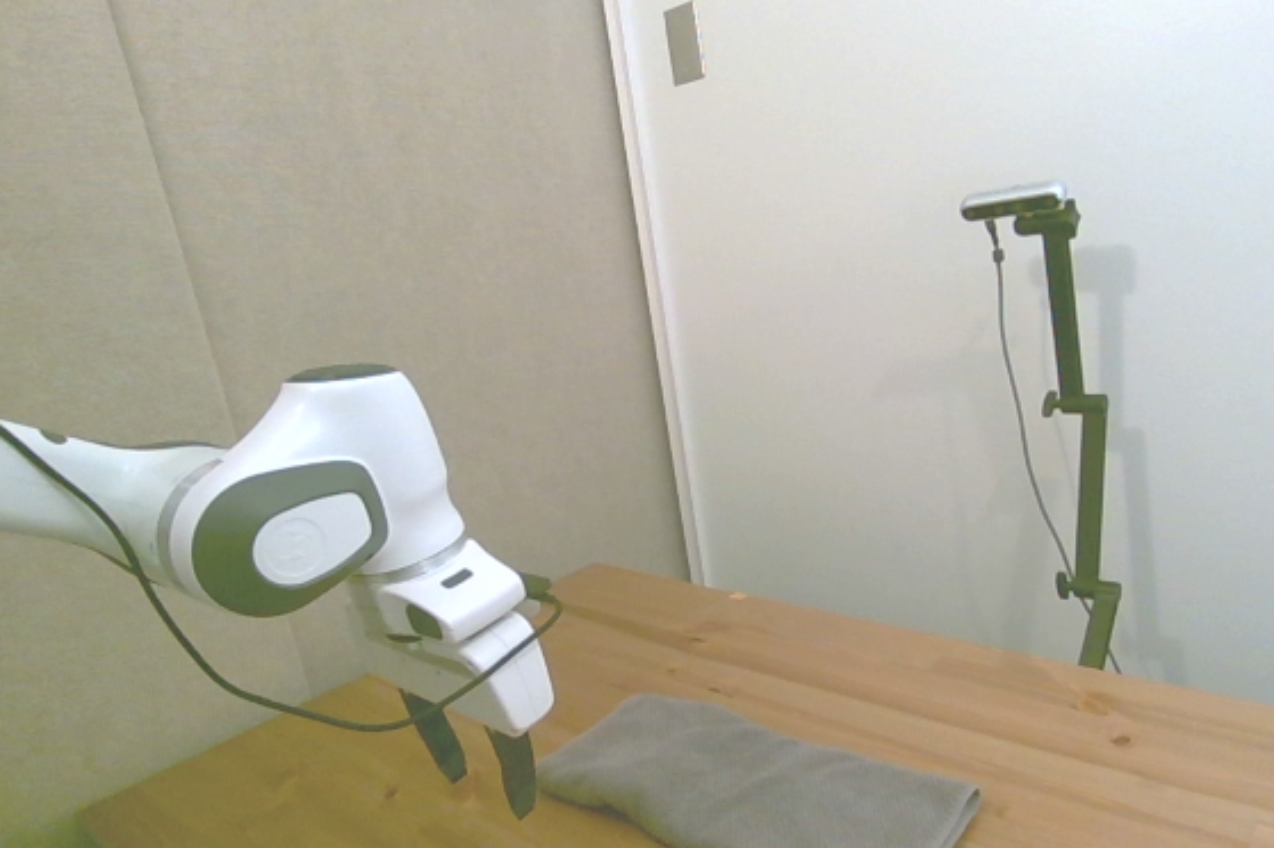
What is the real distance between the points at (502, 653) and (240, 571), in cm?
16.6
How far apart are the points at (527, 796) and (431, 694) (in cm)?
10.6
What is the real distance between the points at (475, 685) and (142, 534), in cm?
22.3
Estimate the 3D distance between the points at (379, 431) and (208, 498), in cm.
10.3
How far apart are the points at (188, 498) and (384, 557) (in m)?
0.119
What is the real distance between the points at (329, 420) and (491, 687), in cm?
19.9
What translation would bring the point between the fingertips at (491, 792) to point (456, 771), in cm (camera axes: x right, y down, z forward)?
-3.3, -0.9, 2.1
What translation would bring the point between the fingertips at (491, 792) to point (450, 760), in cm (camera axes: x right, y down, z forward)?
-3.7, -2.0, 1.5
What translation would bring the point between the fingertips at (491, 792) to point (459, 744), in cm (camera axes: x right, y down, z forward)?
-3.1, -3.1, 2.1
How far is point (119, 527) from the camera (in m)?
0.560
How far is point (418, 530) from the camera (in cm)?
60.1
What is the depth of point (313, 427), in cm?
55.1
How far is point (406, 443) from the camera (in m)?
0.586
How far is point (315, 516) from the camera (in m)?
0.528
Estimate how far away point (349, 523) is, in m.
0.544
